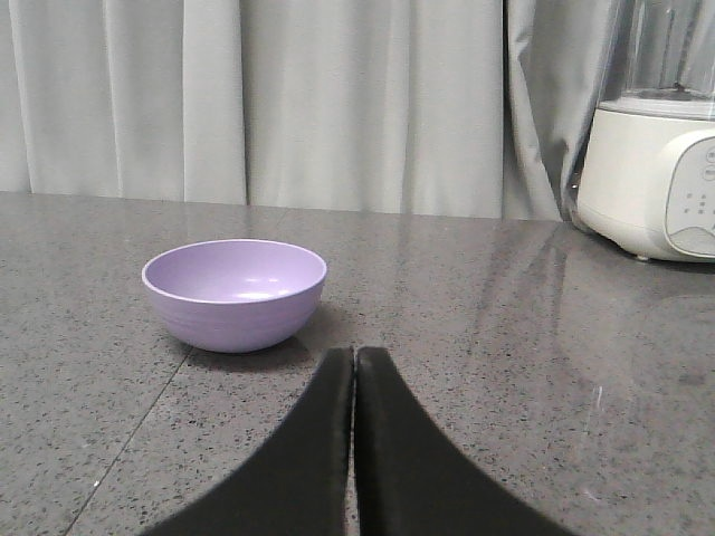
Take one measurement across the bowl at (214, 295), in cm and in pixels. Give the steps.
Real size ≈ 11.4 cm
Opposite edges: (150, 295), (320, 295)
Size in the image = 320 - 150 = 170 px
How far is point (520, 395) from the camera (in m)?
0.374
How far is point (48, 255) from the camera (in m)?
0.596
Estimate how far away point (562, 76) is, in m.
0.800
